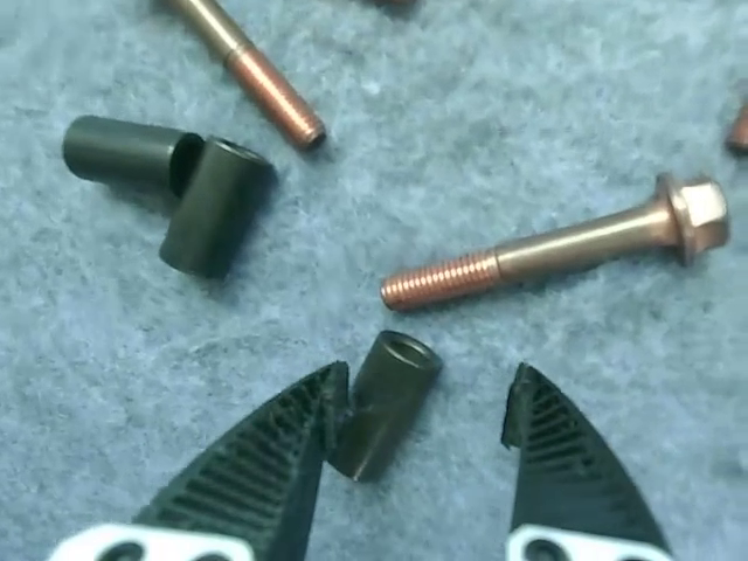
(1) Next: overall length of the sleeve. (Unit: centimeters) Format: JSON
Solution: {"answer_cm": 3.7}
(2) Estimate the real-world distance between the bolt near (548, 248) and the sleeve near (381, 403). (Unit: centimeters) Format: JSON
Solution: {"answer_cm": 5.2}
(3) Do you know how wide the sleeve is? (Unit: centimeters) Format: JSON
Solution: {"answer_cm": 1.6}
